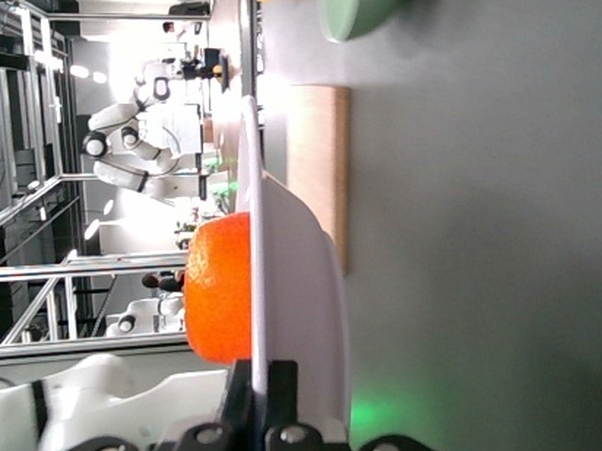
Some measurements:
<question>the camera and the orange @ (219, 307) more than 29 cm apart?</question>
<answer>No</answer>
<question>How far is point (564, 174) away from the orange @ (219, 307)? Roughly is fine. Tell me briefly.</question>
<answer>As the crow flies, point (564, 174) to the orange @ (219, 307) is 19 cm.</answer>
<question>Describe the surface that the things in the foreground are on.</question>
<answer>They are on a plain, smooth grey surface.</answer>
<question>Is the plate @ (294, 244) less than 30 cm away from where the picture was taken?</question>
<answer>Yes</answer>
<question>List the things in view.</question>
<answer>In view are an orange, a pale dish held by a black gripper, a wooden block, part of a green object, a grey surface, and white robot arms and metal frames in the background.</answer>
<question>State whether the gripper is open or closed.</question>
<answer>The gripper looks closed on the rim of a pale dish.</answer>
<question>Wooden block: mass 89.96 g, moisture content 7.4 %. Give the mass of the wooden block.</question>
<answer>The mass of the wooden block is 89.96 g.</answer>
